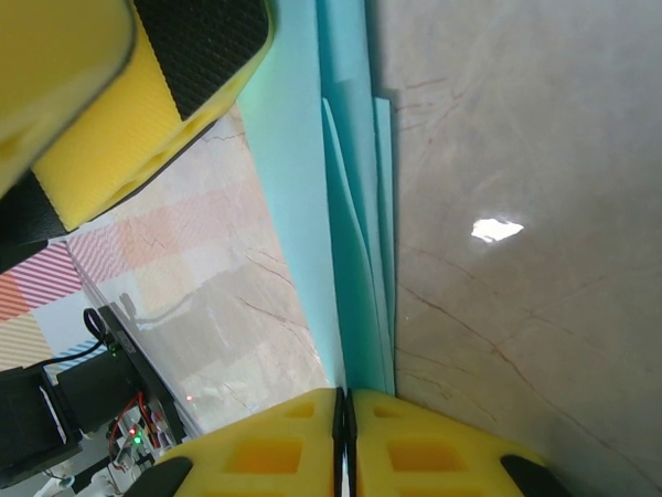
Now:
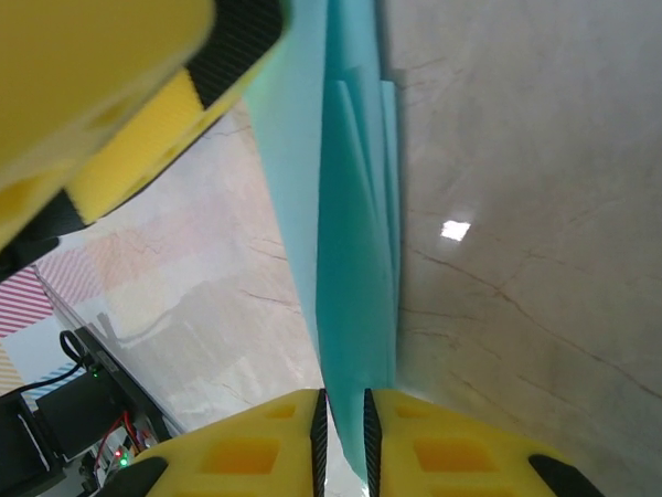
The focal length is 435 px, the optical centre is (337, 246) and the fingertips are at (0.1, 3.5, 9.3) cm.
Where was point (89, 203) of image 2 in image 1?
[71, 209]
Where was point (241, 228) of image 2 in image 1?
[237, 236]
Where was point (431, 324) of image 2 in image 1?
[423, 368]
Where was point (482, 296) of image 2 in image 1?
[478, 351]
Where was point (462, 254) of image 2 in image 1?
[457, 302]
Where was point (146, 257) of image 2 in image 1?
[155, 249]
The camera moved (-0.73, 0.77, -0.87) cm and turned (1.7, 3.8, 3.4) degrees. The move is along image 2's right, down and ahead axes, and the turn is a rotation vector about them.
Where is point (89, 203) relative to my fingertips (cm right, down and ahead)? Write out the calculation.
Match in image 1: (71, 209)
Lens distortion: small
With the camera's turn undone = (71, 209) rotated by (-1.7, -3.8, -3.4) degrees = (29, 238)
Shift in x = 29 − 89 = -60 px
Pixels from centre = 29 − 337 = -308 px
Depth = (focal length × move right − pixels from centre × move ahead) / shift = (435 × (-0.73) − (-308) × (-0.87)) / (-60) = (-317.55 − 267.96) / (-60) = -585.51 / (-60) = 9.8 cm
Right of the camera = (x − centre x) × depth / focal length = (89 − 337) × 9.8 / 435 = -5.6 cm
Down from the camera = (y − centre y) × depth / focal length = (203 − 246) × 9.8 / 435 = -1.0 cm
From the fingertips = (right, down, depth) − fingertips = (-5.6, -1.0, 9.8) − (0.1, 3.5, 9.3) = (-5.7, -4.5, 0.5) cm
Between the fingers? no
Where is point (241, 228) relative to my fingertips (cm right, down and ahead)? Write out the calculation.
Match in image 1: (237, 236)
Lens distortion: small
With the camera's turn undone = (237, 236) rotated by (-1.7, -3.8, -3.4) degrees = (206, 256)
Shift in x = 206 − 241 = -35 px
Pixels from centre = 206 − 337 = -131 px
Depth = (focal length × move right − pixels from centre × move ahead) / shift = (435 × (-0.73) − (-131) × (-0.87)) / (-35) = (-317.55 − 113.97) / (-35) = -431.52 / (-35) = 12.3 cm
Right of the camera = (x − centre x) × depth / focal length = (241 − 337) × 12.3 / 435 = -2.7 cm
Down from the camera = (y − centre y) × depth / focal length = (228 − 246) × 12.3 / 435 = -0.5 cm
From the fingertips = (right, down, depth) − fingertips = (-2.7, -0.5, 12.3) − (0.1, 3.5, 9.3) = (-2.8, -4.0, 3.0) cm
Between the fingers? no
